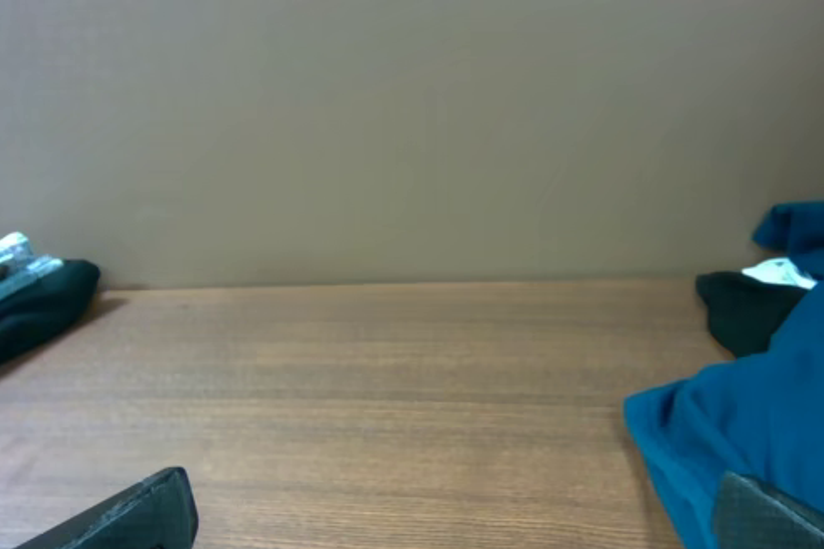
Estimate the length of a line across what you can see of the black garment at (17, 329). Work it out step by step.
True size ≈ 5.6 cm
Edges: (1, 300), (29, 350)
Apparent size = √((29 − 1)² + (350 − 300)²) = 57 px
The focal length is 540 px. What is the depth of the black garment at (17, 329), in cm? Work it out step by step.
Distance = focal length × true size ÷ apparent size = 540 × 5.6 ÷ 57 = 53.1 cm
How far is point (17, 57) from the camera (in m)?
0.56
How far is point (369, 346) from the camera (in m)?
0.52
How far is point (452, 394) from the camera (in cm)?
43.6
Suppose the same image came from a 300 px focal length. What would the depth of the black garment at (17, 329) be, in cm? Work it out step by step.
Distance = focal length × true size ÷ apparent size = 300 × 5.6 ÷ 57 = 29.5 cm
